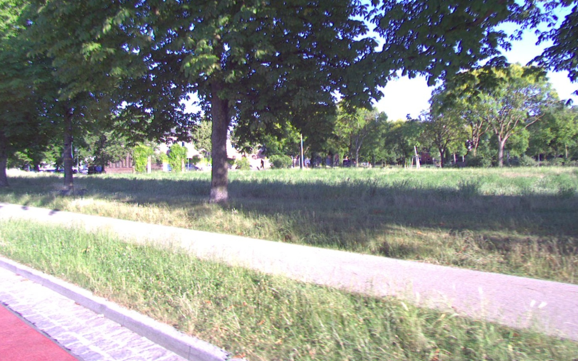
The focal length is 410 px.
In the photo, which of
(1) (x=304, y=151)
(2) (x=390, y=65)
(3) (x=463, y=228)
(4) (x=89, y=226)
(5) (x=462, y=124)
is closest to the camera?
(3) (x=463, y=228)

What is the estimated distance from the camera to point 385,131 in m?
52.9

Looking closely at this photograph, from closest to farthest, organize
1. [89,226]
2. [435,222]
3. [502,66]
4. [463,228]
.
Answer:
[463,228], [435,222], [89,226], [502,66]

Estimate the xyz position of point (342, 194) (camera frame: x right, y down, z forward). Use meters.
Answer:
(1.78, 0.44, 14.00)

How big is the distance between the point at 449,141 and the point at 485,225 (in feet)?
140

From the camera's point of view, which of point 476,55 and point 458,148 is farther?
point 458,148

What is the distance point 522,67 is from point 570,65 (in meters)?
1.43

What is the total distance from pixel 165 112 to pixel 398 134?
130 ft

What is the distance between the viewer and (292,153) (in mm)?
53568

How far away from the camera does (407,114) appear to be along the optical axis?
137ft

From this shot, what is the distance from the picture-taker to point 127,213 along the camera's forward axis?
38.6 ft

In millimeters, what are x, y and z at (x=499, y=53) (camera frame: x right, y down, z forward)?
(6278, -3708, 12281)

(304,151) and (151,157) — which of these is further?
(151,157)

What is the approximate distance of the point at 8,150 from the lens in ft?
80.9

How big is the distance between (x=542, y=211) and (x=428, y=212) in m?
2.50

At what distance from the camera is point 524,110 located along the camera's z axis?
33.2m

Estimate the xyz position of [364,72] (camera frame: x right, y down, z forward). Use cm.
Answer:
(176, -245, 954)

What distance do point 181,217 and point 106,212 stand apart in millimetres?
3529

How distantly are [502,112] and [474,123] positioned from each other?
9.43 feet

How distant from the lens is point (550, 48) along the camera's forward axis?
474 inches

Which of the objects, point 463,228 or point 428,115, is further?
point 428,115

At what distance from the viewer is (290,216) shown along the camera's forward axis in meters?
9.51

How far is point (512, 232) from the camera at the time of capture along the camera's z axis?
21.9 ft
